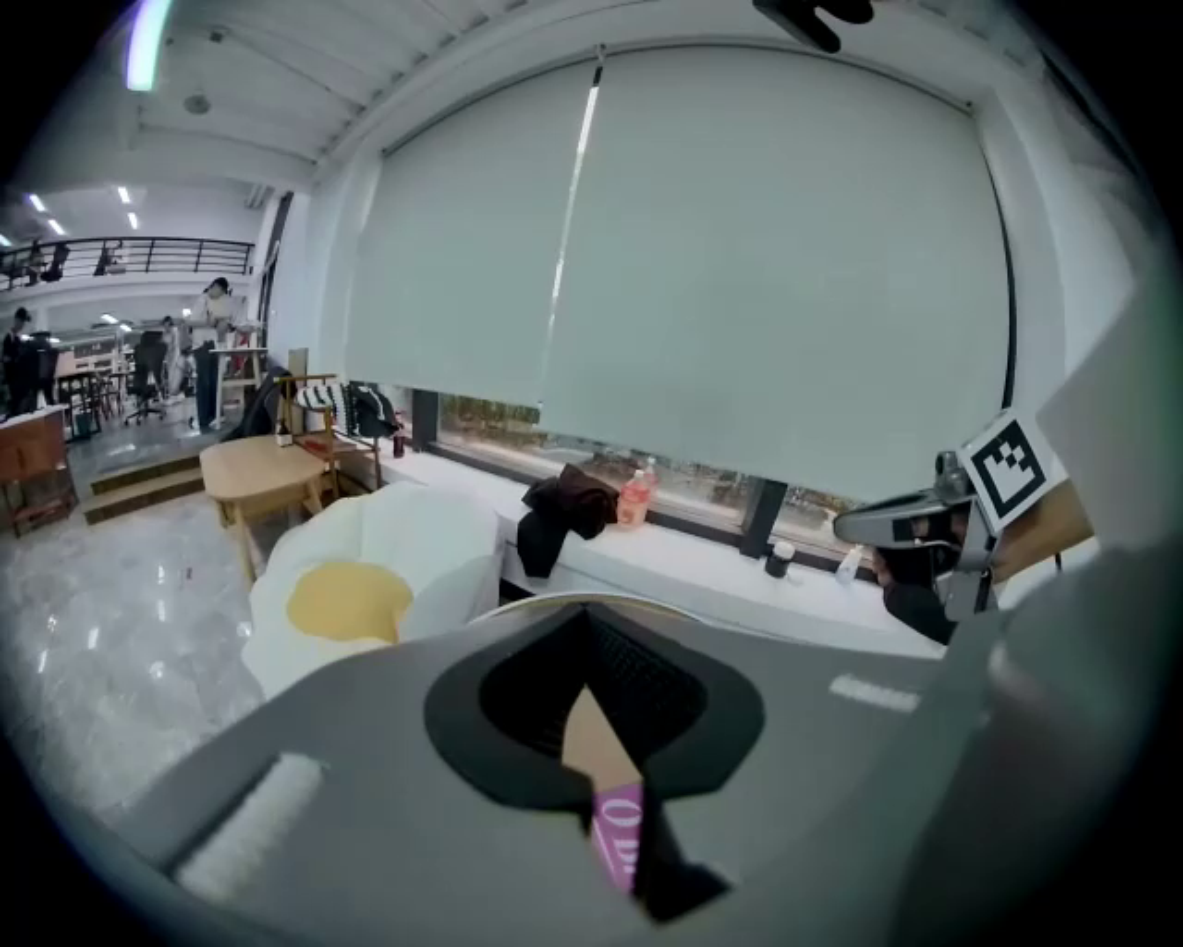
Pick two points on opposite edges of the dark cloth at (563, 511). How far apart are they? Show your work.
Actual size ~ 35.0 cm
Edge pixels: (517, 550), (600, 481)
Apparent size = sqrt((600 - 517)**2 + (550 - 481)**2) = 108 px
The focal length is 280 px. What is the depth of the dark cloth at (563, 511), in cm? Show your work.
Depth = focal length * actual size / apparent size = 280 * 35.0 / 108 = 90.7 cm
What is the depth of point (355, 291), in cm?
142.8
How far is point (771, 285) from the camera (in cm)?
64.4
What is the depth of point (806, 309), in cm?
62.1
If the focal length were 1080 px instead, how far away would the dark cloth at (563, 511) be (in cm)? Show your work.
Depth = focal length * actual size / apparent size = 1080 * 35.0 / 108 = 350.0 cm
